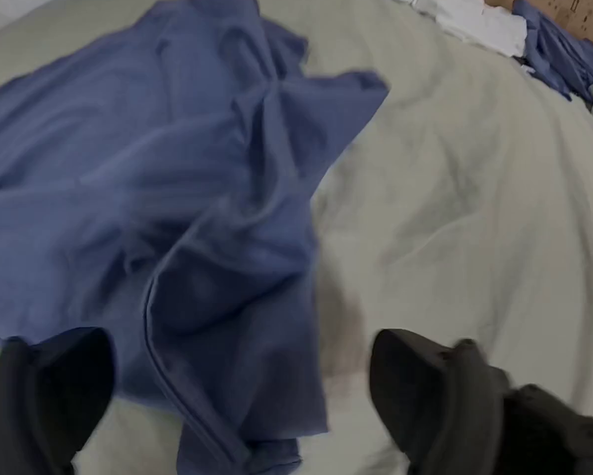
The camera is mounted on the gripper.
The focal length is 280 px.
[request] Which object has the greater depth, pixel <307, 13> or pixel <394, 234>?
[reply] Pixel <307, 13>
[request] Pixel <478, 247> is it farther from camera than pixel <452, 128>?
[reply] No
[request] Distance, pixel <478, 247> to pixel <452, 128> (centimeters)?
[reply] 9.8cm
[request] Depth comparison between pixel <402, 264> and pixel <417, 109>: which is farther?
[reply] Pixel <417, 109>
[request] Give me the depth of pixel <257, 164>. In centimeters, please.
[reply] 19.7cm
[request] Roughly how far is pixel <402, 264> from pixel <394, 234> in the actual scene (centimeters)?
[reply] 1.7cm
[request] Between pixel <307, 13> and pixel <417, 109>, how far is it (centimeters)?
[reply] 19.3cm
